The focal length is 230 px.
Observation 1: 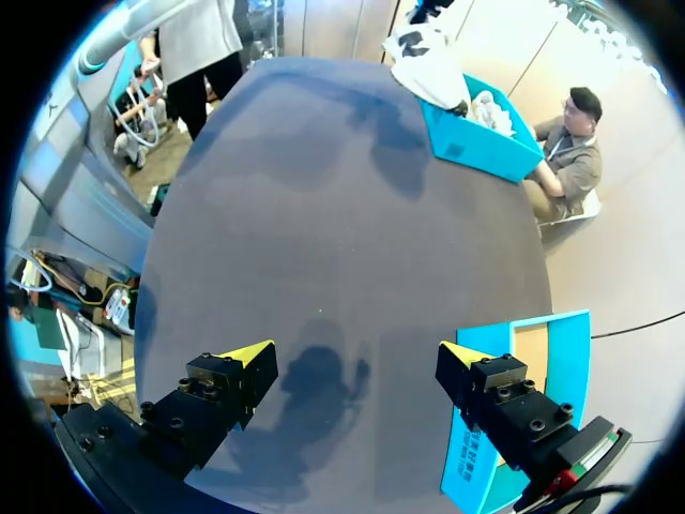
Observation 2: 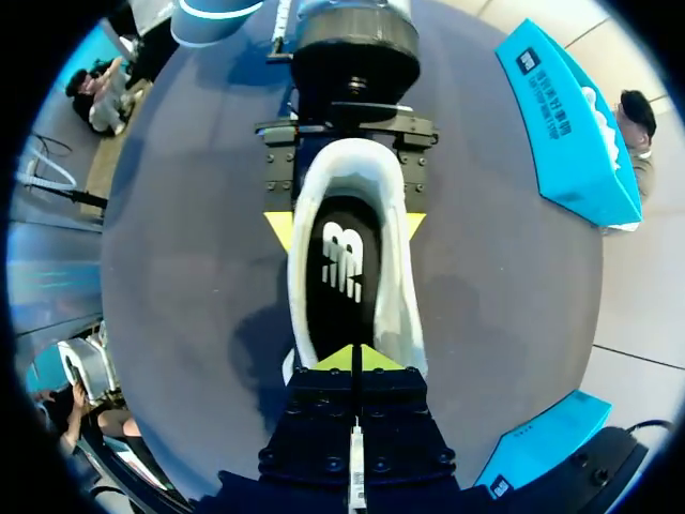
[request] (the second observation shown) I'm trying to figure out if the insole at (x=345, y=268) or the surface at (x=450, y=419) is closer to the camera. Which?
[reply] the insole at (x=345, y=268)
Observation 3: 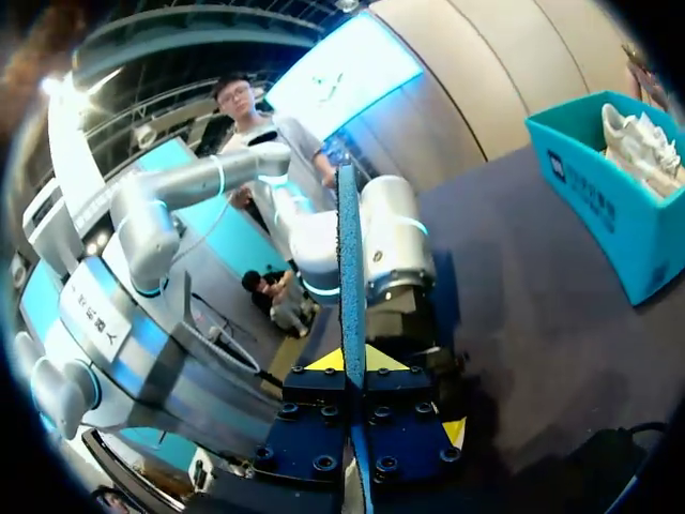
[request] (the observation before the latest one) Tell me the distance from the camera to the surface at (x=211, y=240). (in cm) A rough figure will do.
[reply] 19 centimeters
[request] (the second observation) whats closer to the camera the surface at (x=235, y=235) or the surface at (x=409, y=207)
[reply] the surface at (x=409, y=207)
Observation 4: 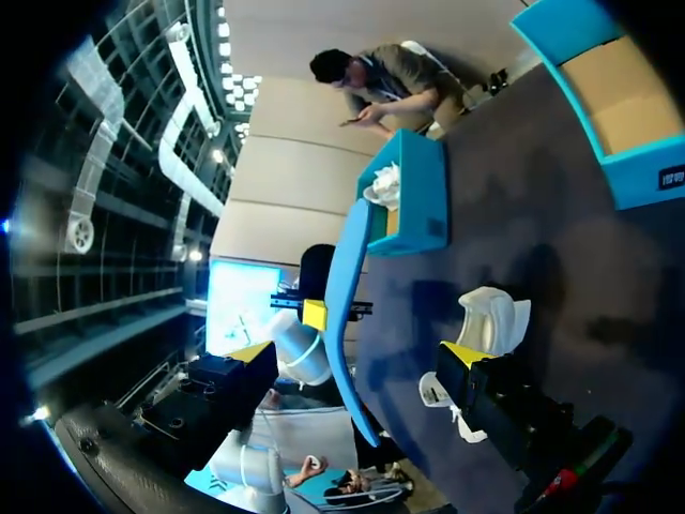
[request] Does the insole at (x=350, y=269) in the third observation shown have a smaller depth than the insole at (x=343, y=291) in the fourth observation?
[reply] yep
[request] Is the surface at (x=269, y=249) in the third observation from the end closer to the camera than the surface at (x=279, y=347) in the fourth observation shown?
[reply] yep
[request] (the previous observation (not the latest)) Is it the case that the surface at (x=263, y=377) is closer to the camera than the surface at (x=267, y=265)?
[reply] yep
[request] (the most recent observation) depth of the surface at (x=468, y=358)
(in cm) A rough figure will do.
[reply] 8 centimeters
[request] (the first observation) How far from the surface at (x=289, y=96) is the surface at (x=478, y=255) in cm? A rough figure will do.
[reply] 66 centimeters
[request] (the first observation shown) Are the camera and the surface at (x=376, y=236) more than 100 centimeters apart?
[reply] nope
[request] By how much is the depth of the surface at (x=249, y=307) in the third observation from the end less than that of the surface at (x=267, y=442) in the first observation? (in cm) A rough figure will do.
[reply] 7 centimeters
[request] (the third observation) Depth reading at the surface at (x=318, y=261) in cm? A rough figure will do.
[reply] 32 centimeters
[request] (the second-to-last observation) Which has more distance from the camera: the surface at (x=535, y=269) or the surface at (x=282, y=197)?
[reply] the surface at (x=282, y=197)
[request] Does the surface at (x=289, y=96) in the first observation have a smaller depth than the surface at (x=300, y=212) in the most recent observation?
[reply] yep
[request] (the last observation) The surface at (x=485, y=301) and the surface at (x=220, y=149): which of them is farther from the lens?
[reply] the surface at (x=220, y=149)
